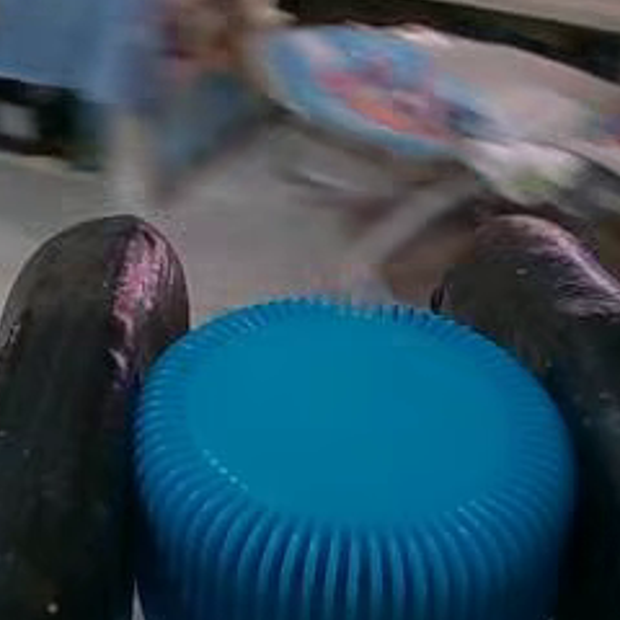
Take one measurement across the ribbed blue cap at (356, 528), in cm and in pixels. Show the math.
True span ≈ 2.7 cm
Edges: (143, 528), (567, 528)
Span in pixels = 567 - 143 = 424 px
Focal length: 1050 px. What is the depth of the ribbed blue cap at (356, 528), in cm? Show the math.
Depth = focal length * true span / span in pixels = 1050 * 2.7 / 424 = 6.7 cm
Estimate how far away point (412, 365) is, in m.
0.076
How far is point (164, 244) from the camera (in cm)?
9.4
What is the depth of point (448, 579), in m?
0.062
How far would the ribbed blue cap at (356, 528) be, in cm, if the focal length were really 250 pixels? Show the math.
Depth = focal length * true span / span in pixels = 250 * 2.7 / 424 = 1.6 cm
